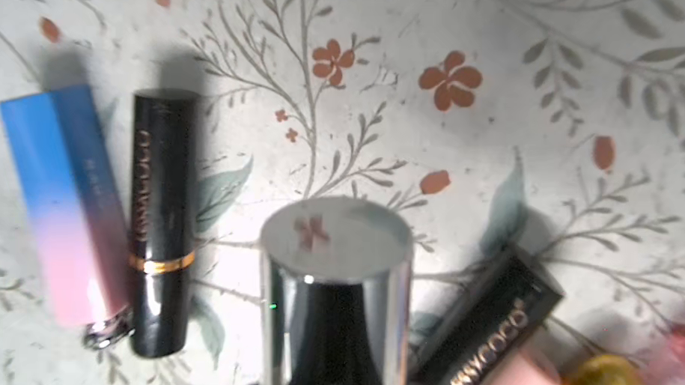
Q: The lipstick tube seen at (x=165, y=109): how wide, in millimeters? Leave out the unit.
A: 17
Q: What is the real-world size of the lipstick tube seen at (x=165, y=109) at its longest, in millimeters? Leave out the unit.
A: 76
